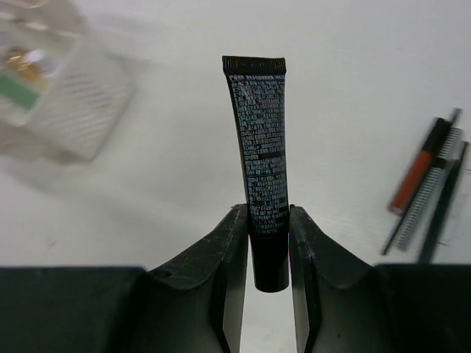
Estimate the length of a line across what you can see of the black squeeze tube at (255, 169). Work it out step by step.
Actual span ~ 9.6 cm
Endpoints: (254, 58), (258, 289)
Apparent span = sqrt((258 - 254)**2 + (289 - 58)**2) = 231 px
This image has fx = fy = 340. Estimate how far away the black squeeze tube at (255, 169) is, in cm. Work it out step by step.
Distance = focal length * actual span / apparent span = 340 * 9.6 / 231 = 14.1 cm
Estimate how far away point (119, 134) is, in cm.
43.6
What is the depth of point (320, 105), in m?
0.37
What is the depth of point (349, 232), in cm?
31.3
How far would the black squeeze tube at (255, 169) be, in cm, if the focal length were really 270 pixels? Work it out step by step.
Distance = focal length * actual span / apparent span = 270 * 9.6 / 231 = 11.2 cm
